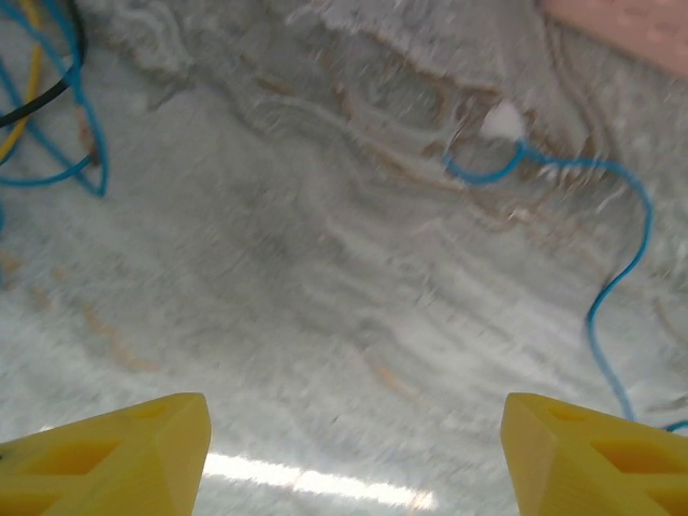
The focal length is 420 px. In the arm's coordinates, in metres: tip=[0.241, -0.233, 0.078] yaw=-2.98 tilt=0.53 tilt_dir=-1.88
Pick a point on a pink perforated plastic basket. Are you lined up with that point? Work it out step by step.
Pink perforated plastic basket: pixel (648, 29)
Going straight down, the gripper lands at: (310, 358)
Offset right in the picture ≈ 0.128 m
Offset up in the picture ≈ 0.126 m
Picture right, in the arm's axes = (cos(yaw), sin(yaw)) = (cos(-2.98), sin(-2.98)) = (-0.987, -0.161)
Picture up, in the arm's axes = (-sin(yaw), cos(yaw)) = (0.161, -0.987)
Move = offset right × picture right + offset up × picture up = 0.128 × (-0.987, -0.161) + 0.126 × (0.161, -0.987) = (-0.106, -0.145) m
Target = tip + move = (0.241, -0.233) + (-0.106, -0.145) = (0.135, -0.378) m
Length of the move = √((-0.106)² + (-0.145)²) = 0.180 m
Lined up (within 0.02 m)? 0.180 ≥ 0.02, so no
